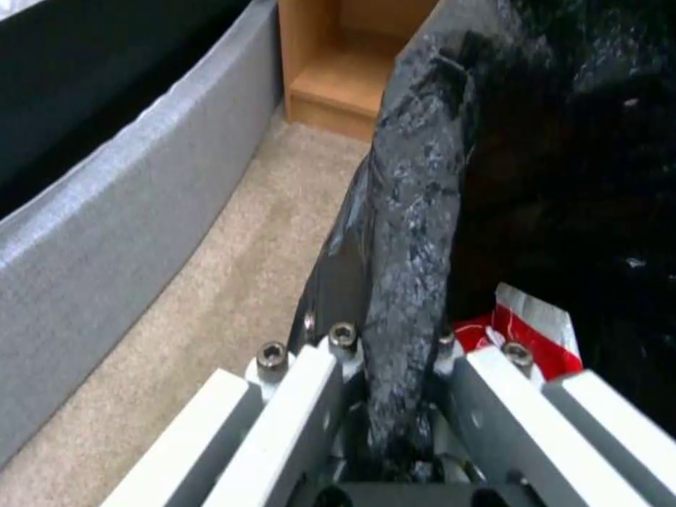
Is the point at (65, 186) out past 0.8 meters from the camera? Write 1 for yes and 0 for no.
0

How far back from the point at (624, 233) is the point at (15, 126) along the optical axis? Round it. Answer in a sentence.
How much farther the point at (15, 126) is than the point at (624, 233) from the camera: 0.17 meters.

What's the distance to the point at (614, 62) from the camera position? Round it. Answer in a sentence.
Seen from the camera, the point at (614, 62) lies at a depth of 0.14 meters.

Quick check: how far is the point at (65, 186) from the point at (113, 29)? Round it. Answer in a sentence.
Between the point at (65, 186) and the point at (113, 29), the distance is 0.16 meters.

